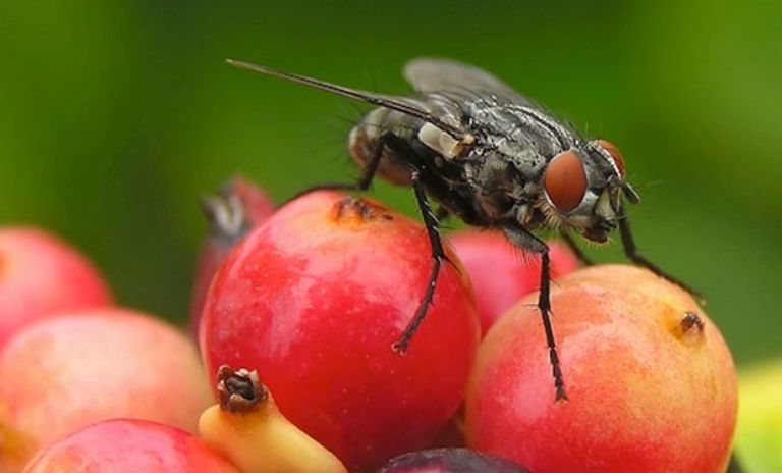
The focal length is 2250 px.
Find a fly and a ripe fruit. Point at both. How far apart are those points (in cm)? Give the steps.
Fly: pixel (485, 168), depth: about 5.4 cm
Ripe fruit: pixel (225, 231), depth: about 5.8 cm
Offset in the image plane: about 0.7 cm
Depth offset = 5.8 - 5.4 = 0.4 cm
Distance = sqrt(offset in the image plane^2 + depth offset^2) = sqrt(0.7^2 + 0.4^2) = 0.8 cm
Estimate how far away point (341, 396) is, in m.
0.047
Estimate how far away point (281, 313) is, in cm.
4.7
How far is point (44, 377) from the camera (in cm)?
5.1
